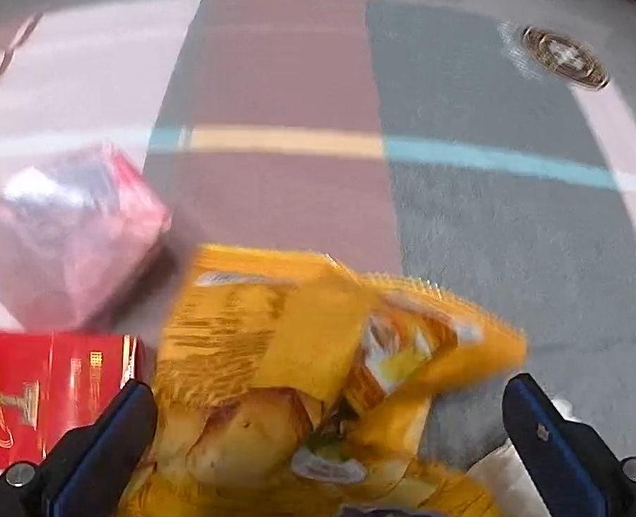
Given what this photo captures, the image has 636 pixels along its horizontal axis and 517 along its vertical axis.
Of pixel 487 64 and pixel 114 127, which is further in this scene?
pixel 487 64

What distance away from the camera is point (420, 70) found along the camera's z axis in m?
0.246

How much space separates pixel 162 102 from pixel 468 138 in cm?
16.9

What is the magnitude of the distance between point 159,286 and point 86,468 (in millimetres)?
107

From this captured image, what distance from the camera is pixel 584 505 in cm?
5.9

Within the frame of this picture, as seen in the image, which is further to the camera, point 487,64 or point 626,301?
point 487,64

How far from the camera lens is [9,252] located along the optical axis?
121 millimetres

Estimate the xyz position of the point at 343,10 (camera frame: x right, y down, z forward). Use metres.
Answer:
(0.017, -0.175, 0.273)

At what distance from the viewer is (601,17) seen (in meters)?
1.235

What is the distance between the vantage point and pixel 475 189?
204 millimetres

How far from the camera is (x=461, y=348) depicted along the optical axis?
12.2cm

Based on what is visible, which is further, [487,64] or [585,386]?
[487,64]

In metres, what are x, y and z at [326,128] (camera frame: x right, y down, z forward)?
(0.004, -0.066, 0.215)

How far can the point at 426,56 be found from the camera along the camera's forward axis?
0.830 feet

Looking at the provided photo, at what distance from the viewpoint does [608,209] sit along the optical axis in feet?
0.681

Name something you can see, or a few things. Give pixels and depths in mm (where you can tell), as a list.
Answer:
- pink plastic bag (71, 232): 126 mm
- crumpled tissue (516, 501)
- yellow chip bag (311, 437)
- red box (35, 394): 121 mm

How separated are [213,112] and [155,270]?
93 millimetres

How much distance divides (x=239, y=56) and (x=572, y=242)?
21.5 centimetres
